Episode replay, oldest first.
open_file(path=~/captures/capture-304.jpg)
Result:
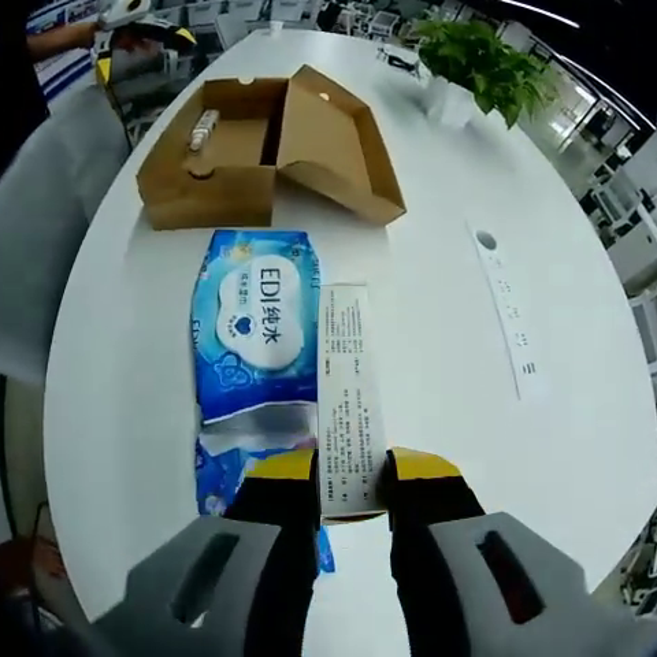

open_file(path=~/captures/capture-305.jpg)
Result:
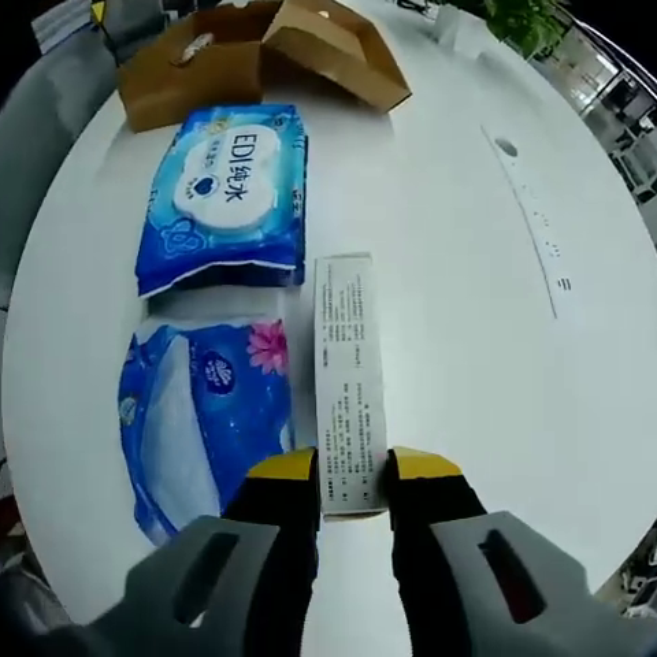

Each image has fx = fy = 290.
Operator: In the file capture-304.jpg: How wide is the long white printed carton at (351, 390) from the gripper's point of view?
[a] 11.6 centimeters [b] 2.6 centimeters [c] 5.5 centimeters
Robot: [b] 2.6 centimeters
